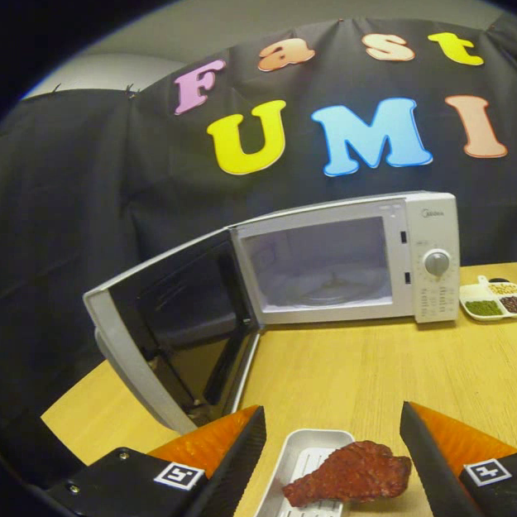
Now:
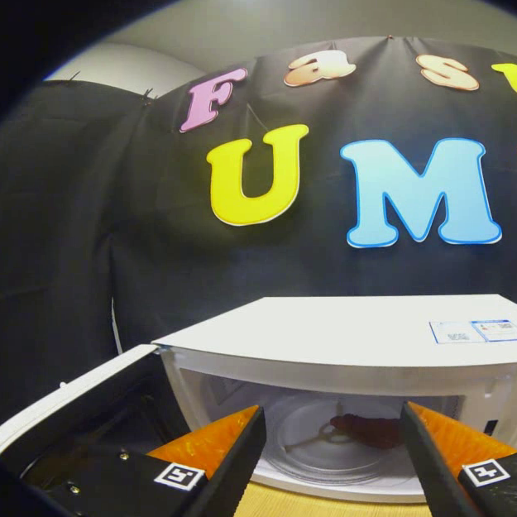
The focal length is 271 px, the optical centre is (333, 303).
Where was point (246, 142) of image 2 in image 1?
[238, 116]
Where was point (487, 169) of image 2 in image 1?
[419, 117]
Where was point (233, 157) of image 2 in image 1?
[230, 128]
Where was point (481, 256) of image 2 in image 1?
[420, 174]
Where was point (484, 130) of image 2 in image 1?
[417, 89]
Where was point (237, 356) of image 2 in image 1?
[285, 213]
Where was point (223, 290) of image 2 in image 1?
hidden
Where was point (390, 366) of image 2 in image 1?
[345, 203]
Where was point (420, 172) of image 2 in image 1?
[369, 124]
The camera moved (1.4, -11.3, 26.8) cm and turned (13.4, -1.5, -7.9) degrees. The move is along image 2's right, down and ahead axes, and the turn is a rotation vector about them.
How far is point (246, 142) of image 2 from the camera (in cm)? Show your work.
Match in image 1: (238, 116)
Lens distortion: too large to triangulate
Depth ≈ 59.8 cm
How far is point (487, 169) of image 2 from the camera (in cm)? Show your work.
Match in image 1: (419, 117)
Lens distortion: too large to triangulate
Depth ≈ 46.2 cm
